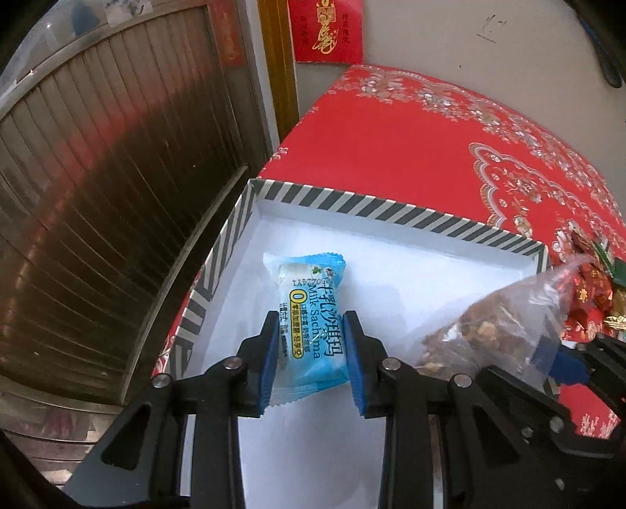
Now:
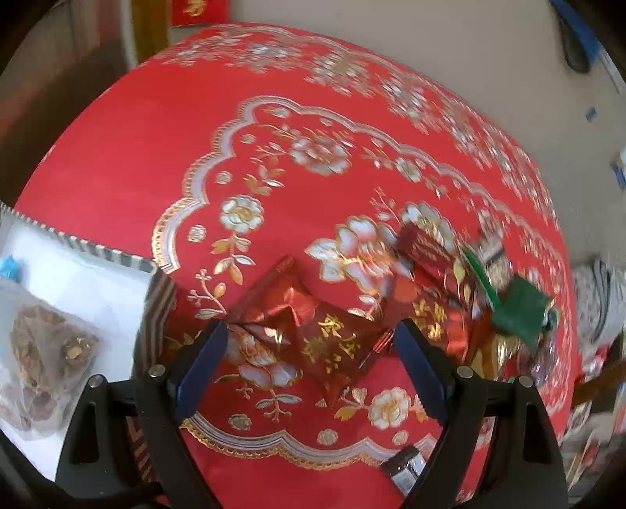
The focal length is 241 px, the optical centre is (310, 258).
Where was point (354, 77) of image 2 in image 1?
[499, 125]
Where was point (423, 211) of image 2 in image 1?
[573, 223]
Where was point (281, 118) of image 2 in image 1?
[497, 162]
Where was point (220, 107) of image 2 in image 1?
[459, 148]
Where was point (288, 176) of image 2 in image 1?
[526, 204]
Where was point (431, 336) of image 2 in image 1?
[601, 286]
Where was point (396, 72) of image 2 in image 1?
[511, 117]
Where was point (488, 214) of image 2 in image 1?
[593, 222]
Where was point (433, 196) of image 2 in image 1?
[572, 213]
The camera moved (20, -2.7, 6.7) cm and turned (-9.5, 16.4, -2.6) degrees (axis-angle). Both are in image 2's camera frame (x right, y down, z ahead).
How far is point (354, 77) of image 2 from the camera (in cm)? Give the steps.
Match in image 1: (499, 125)
Lens distortion: too large to triangulate
Depth ≈ 25.0 cm
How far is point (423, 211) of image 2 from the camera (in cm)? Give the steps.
Match in image 1: (573, 223)
Lens distortion: too large to triangulate
Depth ≈ 18.4 cm
